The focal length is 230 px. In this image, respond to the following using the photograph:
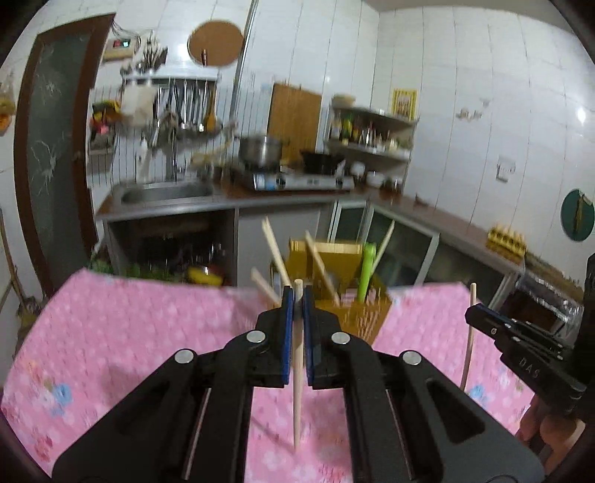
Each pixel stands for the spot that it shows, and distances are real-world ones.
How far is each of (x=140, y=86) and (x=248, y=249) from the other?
109.6cm

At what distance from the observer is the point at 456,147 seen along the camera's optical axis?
137.1 centimetres

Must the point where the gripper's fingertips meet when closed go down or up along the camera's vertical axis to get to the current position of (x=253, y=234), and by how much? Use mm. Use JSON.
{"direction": "up", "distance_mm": 46}

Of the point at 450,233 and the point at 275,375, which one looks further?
the point at 450,233

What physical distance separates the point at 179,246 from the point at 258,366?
4.235 feet

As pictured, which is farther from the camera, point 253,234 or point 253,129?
point 253,129

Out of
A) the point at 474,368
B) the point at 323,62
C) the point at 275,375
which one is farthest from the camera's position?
the point at 323,62

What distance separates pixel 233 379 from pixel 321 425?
0.256 meters

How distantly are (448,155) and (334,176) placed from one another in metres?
1.004

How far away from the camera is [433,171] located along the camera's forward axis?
1.586 metres

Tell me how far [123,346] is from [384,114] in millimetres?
1958

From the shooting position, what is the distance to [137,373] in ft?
0.720

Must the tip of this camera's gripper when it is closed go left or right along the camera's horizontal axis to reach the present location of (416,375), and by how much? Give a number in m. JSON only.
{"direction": "right", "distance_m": 0.037}

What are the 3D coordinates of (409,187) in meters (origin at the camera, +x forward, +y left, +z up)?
(1.793, -0.976, 0.431)

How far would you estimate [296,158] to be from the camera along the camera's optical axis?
1.693 m

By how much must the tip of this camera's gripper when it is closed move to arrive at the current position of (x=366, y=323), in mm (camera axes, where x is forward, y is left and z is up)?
(148, -92, -79)

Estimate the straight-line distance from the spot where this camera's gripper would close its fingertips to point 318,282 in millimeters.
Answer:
189

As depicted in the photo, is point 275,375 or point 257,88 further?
point 257,88

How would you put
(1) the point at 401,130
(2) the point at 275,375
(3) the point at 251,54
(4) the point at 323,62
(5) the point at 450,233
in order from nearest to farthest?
(2) the point at 275,375 → (5) the point at 450,233 → (3) the point at 251,54 → (4) the point at 323,62 → (1) the point at 401,130

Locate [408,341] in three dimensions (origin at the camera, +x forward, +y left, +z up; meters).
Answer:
(0.360, -0.207, -0.195)

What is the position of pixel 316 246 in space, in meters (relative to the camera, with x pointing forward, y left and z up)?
(0.310, -0.026, -0.014)

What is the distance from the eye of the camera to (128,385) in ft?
0.643

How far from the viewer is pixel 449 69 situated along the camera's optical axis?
1.195 metres

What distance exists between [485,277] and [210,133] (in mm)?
1815

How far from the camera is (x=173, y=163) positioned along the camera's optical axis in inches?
43.55

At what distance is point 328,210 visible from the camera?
1.362 m

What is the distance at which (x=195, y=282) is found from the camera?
109.6cm
